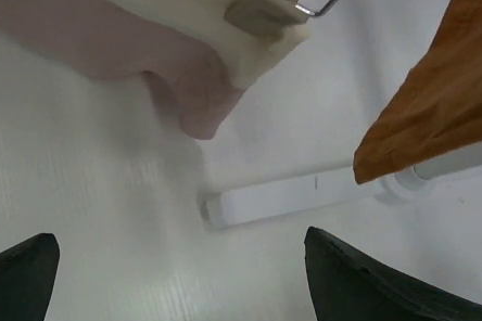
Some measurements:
Figure out whether the beige clip @ [266, 10] lies left or right of the hand.
right
please estimate depth for the beige clip @ [266, 10]
174 millimeters
